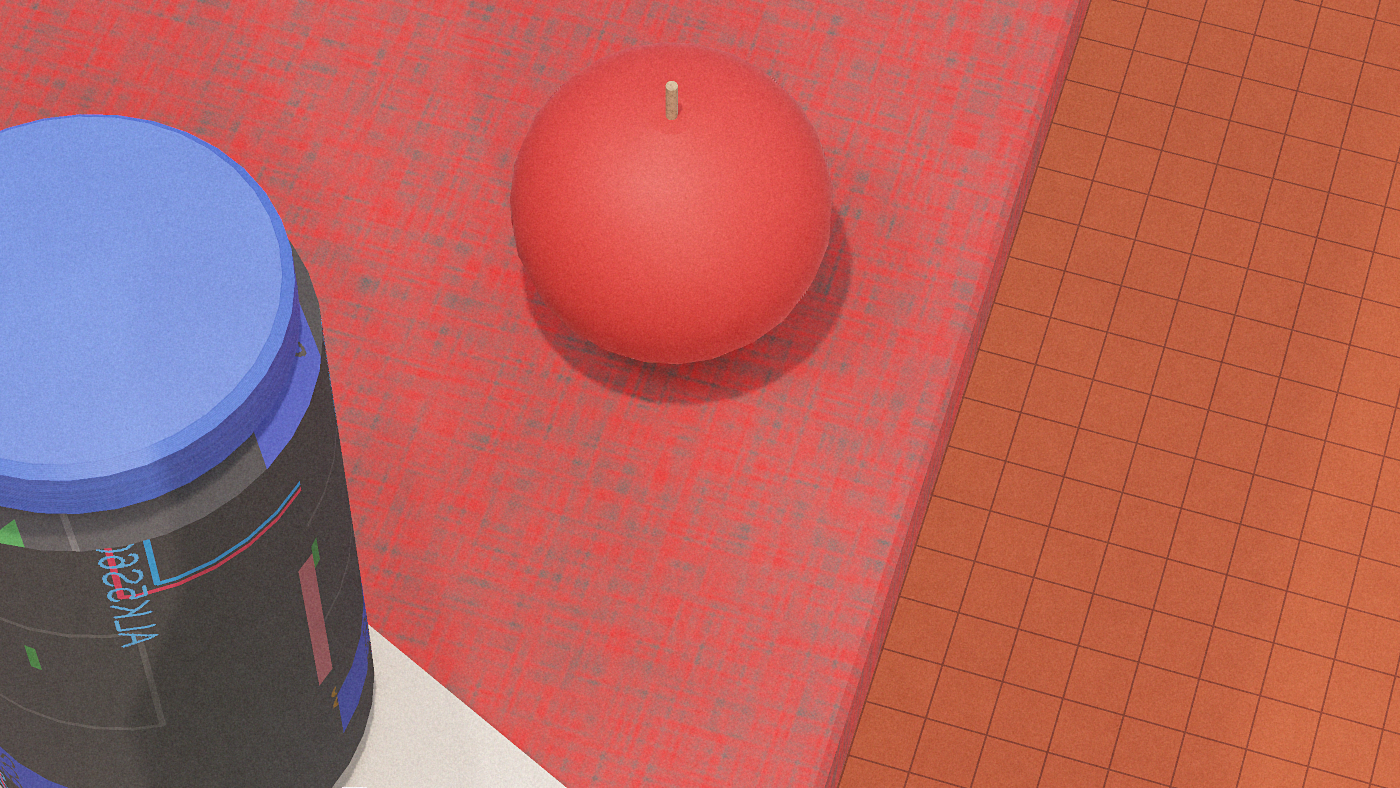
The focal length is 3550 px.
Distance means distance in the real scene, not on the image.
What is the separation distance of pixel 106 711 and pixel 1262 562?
88.7 centimetres

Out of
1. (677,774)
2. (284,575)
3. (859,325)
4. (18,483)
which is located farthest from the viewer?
(859,325)

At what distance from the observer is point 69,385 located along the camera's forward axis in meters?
0.593

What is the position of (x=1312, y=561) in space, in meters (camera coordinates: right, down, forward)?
(0.253, 0.069, 1.468)

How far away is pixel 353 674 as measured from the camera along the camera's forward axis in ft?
2.298

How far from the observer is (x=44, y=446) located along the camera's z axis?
0.586m

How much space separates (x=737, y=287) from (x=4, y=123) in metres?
0.187

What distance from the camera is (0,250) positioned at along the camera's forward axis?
607mm

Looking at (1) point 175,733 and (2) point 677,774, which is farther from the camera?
(2) point 677,774

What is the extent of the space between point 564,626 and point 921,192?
137 millimetres

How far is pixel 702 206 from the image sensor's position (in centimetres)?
73.0

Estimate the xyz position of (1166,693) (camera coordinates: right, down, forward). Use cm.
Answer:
(18.9, 12.1, 143.6)

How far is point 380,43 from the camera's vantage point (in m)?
0.826

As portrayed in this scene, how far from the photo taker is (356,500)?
76.1 centimetres

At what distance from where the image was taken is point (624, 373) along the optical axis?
77.8 cm

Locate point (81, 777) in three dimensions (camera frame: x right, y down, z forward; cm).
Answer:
(-11.8, 7.3, 67.6)

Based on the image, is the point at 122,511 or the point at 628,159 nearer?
the point at 122,511

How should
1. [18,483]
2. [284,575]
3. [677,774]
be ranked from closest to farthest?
1. [18,483]
2. [284,575]
3. [677,774]

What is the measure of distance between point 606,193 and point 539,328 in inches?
2.39

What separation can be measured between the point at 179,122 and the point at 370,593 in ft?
0.434

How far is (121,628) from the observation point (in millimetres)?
623

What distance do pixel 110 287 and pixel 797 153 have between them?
188 mm

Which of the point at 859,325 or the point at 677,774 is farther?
the point at 859,325
